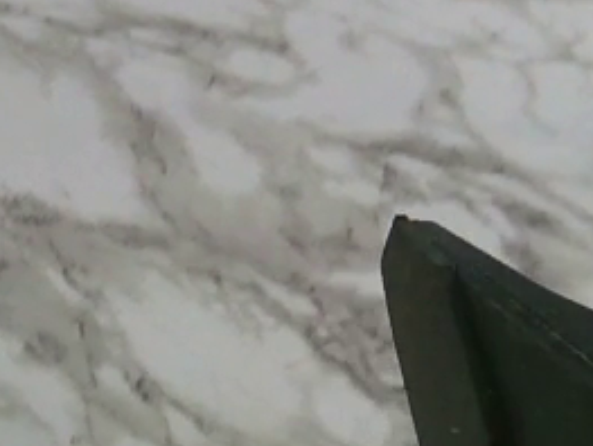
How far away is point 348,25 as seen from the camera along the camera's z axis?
0.484m

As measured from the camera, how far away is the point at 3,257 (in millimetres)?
334

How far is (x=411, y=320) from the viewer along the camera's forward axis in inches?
5.87

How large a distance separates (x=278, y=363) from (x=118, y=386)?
6.1 cm

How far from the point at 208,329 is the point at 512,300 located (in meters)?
0.238

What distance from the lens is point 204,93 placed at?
1.381 ft

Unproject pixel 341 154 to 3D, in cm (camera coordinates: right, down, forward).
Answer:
(2.0, -3.3, 41.7)

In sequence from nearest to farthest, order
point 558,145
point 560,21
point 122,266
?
point 122,266 < point 558,145 < point 560,21

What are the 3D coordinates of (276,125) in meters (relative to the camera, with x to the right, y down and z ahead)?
(-0.010, -0.047, 0.419)

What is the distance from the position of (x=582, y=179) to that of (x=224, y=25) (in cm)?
19.3

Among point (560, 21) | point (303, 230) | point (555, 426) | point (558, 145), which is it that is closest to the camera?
point (555, 426)

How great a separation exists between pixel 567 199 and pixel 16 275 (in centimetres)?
25.6

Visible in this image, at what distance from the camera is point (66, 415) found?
0.988ft

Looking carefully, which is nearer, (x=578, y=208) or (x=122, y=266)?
(x=122, y=266)

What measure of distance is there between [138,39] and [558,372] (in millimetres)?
373

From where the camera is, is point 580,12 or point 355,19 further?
point 580,12

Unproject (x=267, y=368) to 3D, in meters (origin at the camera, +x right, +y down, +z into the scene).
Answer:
(-0.012, 0.053, 0.334)

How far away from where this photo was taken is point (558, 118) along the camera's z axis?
0.474 m

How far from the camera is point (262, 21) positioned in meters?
0.470

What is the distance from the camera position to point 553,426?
0.096 meters

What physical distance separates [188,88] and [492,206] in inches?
5.95

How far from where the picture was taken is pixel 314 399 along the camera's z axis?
331 millimetres

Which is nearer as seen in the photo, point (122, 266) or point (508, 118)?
point (122, 266)
